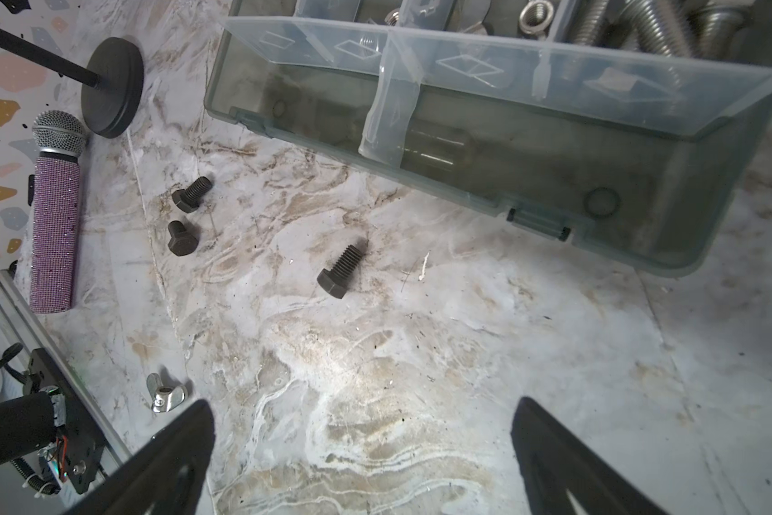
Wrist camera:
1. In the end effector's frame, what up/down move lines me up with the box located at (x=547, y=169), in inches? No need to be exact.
The gripper should go 2 inches up.
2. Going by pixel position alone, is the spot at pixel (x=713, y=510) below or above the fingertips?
In the picture, the spot at pixel (x=713, y=510) is below the fingertips.
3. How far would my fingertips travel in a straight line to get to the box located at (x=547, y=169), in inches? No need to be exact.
I estimate 6 inches.
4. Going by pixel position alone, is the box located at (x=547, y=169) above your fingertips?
Yes.
